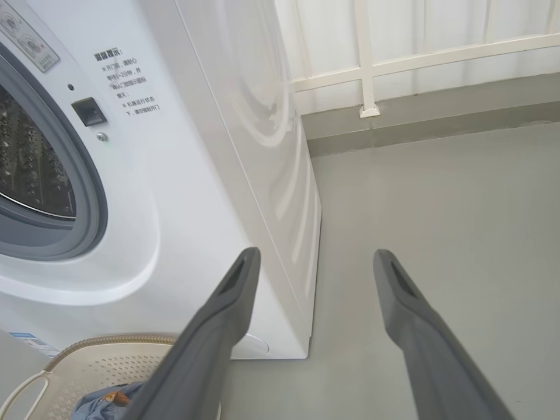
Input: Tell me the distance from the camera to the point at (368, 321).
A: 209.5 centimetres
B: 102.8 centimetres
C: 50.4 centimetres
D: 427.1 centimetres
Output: C: 50.4 centimetres
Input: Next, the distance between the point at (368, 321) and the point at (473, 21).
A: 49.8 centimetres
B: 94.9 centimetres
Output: B: 94.9 centimetres
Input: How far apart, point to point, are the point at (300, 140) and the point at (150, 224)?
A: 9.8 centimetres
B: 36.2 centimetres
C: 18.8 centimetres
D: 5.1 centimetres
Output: B: 36.2 centimetres
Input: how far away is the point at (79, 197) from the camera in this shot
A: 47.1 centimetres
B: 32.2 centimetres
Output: B: 32.2 centimetres
